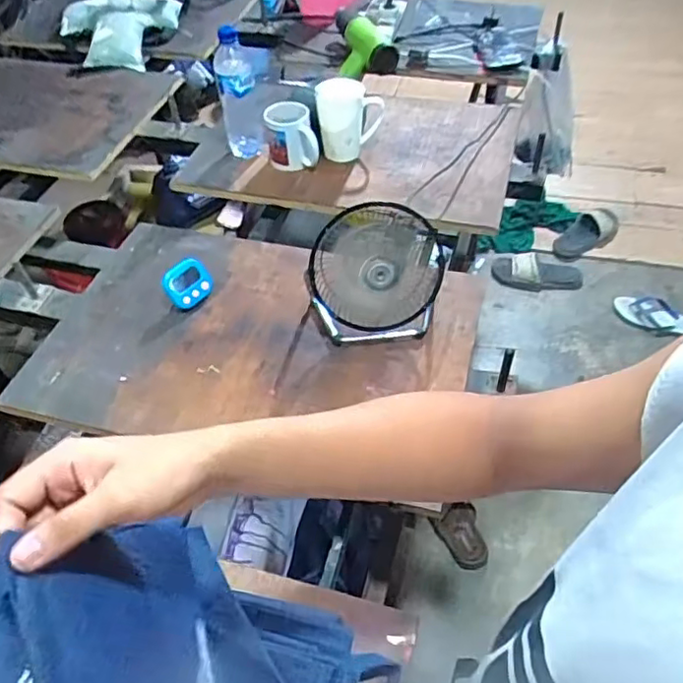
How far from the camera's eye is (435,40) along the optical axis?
160.6 centimetres

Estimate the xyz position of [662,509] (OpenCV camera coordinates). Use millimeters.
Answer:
(147, 77, 284)

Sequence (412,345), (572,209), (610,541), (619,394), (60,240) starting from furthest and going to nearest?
(572,209) > (60,240) > (412,345) > (619,394) > (610,541)

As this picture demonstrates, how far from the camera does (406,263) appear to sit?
33.69 inches

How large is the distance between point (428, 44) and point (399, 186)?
0.66 metres

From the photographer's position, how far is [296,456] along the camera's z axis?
0.43 metres

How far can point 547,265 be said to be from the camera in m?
2.37

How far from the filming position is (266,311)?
937 millimetres

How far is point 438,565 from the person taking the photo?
1559 millimetres

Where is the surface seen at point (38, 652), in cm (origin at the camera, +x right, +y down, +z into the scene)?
(-28.6, 29.4, 58.5)

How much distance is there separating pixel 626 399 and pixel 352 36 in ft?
4.54

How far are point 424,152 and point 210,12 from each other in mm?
874

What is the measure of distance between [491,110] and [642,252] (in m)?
1.35

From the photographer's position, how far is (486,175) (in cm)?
119.0

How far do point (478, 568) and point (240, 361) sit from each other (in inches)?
39.11

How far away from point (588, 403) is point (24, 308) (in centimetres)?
89.0

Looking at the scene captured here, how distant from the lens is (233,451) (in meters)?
0.40

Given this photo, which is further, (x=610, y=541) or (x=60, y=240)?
(x=60, y=240)

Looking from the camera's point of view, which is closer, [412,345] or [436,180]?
[412,345]

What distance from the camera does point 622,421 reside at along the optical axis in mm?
403

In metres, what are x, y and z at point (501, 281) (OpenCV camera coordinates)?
(0.592, -0.220, 2.291)

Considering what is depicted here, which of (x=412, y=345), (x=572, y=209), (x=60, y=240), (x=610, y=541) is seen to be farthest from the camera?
(x=572, y=209)
